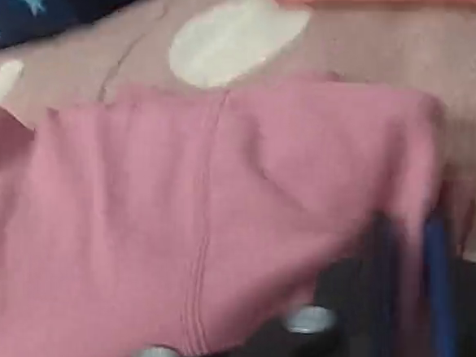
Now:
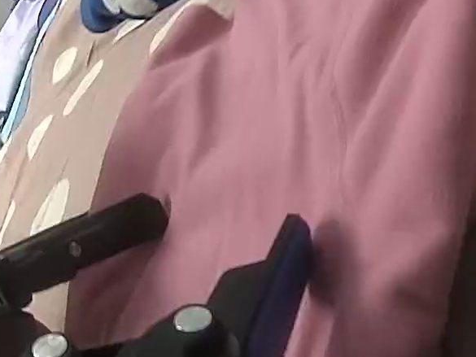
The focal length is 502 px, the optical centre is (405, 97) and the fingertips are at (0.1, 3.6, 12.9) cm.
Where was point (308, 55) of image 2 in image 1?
[133, 256]
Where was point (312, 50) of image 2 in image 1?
[138, 251]
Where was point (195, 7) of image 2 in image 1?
out of view
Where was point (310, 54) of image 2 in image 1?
[135, 255]
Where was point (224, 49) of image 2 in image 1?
[24, 186]
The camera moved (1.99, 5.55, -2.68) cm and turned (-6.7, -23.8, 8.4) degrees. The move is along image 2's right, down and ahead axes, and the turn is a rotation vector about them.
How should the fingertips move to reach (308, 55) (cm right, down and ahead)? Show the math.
Same point in image 1: (133, 256)
Lens distortion: too large to triangulate
Estimated depth ≈ 17.9 cm
Right of the camera = (x − centre x) × depth ÷ focal length = (308 − 405) × 17.9 ÷ 502 = -3.5 cm
Down from the camera = (y − centre y) × depth ÷ focal length = (55 − 97) × 17.9 ÷ 502 = -1.5 cm
From the fingertips = (right, down, depth) − fingertips = (-3.5, -1.5, 17.9) − (0.1, 3.6, 12.9) = (-3.6, -5.1, 5.0) cm
Is that point where the fingertips would close? no
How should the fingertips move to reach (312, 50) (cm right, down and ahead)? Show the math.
Same point in image 1: (138, 251)
Lens distortion: too large to triangulate
Estimated depth ≈ 18.0 cm
Right of the camera = (x − centre x) × depth ÷ focal length = (312 − 405) × 18.0 ÷ 502 = -3.3 cm
Down from the camera = (y − centre y) × depth ÷ focal length = (50 − 97) × 18.0 ÷ 502 = -1.7 cm
From the fingertips = (right, down, depth) − fingertips = (-3.3, -1.7, 18.0) − (0.1, 3.6, 12.9) = (-3.4, -5.3, 5.1) cm
Is that point where the fingertips would close? no
